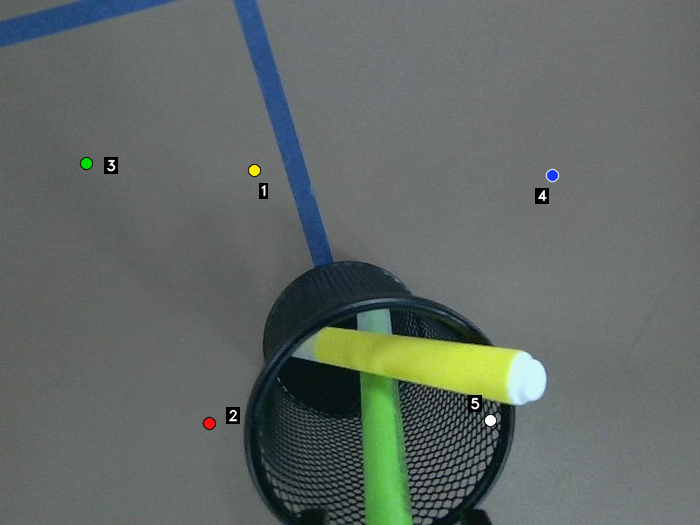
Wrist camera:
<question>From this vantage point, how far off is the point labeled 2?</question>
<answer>About 25.3 cm.</answer>
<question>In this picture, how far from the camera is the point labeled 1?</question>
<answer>I'd say 23.8 cm.</answer>
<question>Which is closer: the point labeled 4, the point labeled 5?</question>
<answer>Looks like the point labeled 5.</answer>
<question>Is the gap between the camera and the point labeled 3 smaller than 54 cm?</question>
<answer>yes</answer>
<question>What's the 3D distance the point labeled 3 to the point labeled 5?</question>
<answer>It comes to 20.3 cm.</answer>
